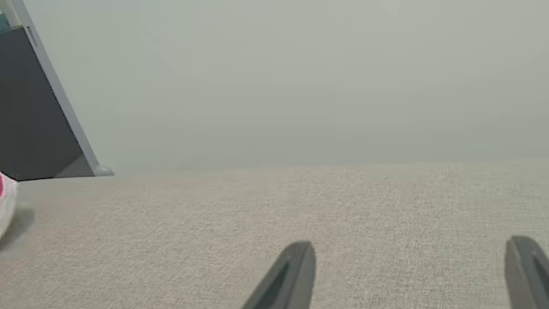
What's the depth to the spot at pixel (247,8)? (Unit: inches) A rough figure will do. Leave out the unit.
31

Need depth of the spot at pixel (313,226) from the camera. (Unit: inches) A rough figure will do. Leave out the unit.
14

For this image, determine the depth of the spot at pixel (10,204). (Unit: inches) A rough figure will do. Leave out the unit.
18

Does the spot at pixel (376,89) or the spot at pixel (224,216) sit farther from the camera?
spot at pixel (376,89)

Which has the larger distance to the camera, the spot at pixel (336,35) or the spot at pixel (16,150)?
spot at pixel (16,150)

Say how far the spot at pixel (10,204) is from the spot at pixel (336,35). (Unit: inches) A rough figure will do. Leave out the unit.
18

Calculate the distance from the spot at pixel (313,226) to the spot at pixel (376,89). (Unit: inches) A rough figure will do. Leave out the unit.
17

